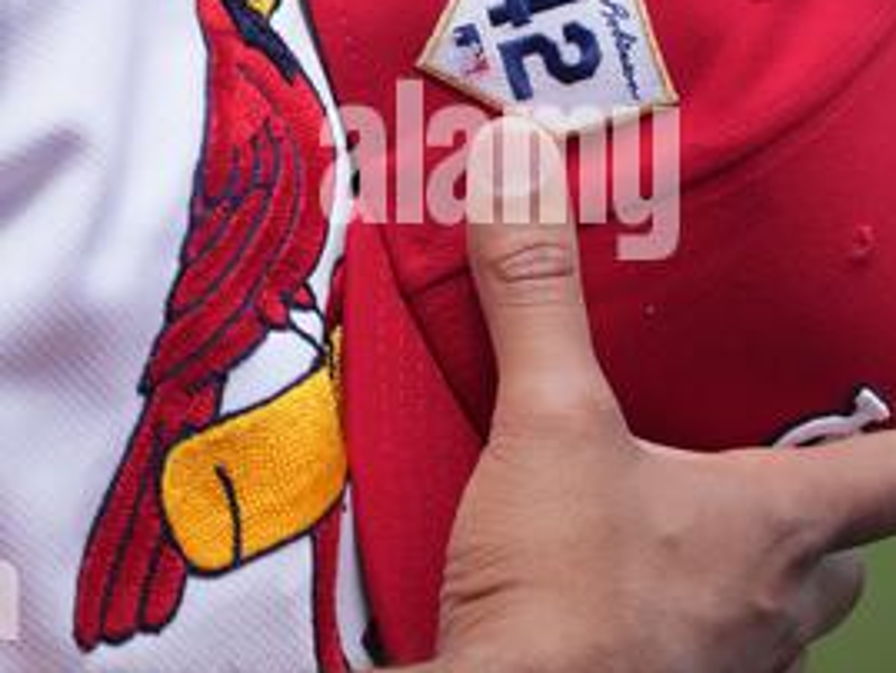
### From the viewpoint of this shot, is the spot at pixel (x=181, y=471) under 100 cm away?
Yes.

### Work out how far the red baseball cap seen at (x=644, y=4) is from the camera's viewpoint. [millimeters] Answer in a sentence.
The camera sees the red baseball cap seen at (x=644, y=4) at a depth of 630 mm.

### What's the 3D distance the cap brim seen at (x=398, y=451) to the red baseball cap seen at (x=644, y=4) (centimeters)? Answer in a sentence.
The estimated distance from the red baseball cap seen at (x=644, y=4) to the cap brim seen at (x=398, y=451) is 12.0 cm.

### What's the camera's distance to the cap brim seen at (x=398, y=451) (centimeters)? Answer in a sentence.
In this image, the depth of the cap brim seen at (x=398, y=451) is roughly 62.7 cm.

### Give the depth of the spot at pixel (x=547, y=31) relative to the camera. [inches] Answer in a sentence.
In this image, the depth of the spot at pixel (x=547, y=31) is roughly 24.9 in.

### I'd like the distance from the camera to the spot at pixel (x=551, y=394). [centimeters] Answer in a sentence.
The range from the camera to the spot at pixel (x=551, y=394) is 60.8 cm.

